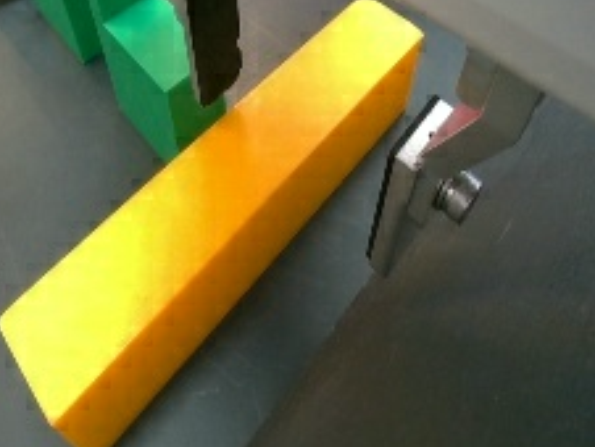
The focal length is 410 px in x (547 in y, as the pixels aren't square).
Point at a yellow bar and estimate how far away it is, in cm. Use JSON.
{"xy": [109, 324], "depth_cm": 13.3}
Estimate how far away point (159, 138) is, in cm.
20.0
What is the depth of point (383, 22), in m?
0.202
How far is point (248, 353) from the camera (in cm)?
16.7
